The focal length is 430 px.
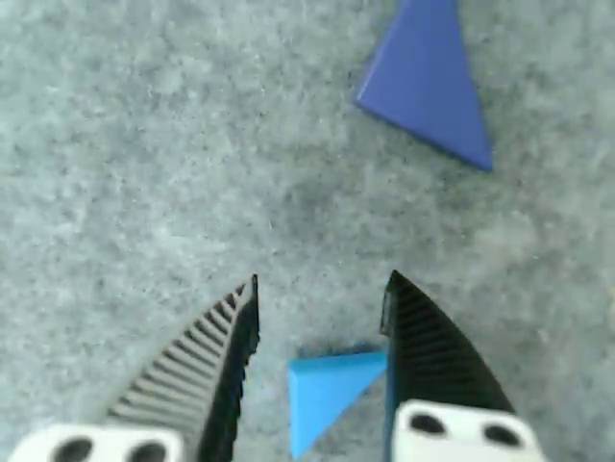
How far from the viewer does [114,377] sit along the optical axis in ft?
0.500

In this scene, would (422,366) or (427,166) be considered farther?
(427,166)

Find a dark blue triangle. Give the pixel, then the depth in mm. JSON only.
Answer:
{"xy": [427, 83], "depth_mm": 126}

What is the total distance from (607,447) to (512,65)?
0.145 meters

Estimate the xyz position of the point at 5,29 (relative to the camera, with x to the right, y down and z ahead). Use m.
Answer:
(-0.089, -0.059, 0.126)

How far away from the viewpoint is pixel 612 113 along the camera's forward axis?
13.9cm

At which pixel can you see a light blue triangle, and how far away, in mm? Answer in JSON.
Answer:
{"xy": [328, 391], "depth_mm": 145}

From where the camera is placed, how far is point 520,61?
0.442ft

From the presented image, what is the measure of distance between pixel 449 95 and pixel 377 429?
0.385 ft

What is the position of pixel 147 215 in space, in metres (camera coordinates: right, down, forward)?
(-0.051, -0.005, 0.140)

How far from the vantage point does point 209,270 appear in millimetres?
145

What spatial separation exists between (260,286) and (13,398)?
97 mm

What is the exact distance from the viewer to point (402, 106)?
0.417 feet

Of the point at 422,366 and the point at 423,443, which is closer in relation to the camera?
the point at 423,443

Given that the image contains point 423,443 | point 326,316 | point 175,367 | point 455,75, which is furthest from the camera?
point 326,316

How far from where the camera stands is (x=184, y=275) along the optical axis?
14.5 centimetres

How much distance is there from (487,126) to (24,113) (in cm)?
14.3

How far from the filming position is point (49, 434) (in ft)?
0.231

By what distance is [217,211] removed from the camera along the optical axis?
0.140 metres
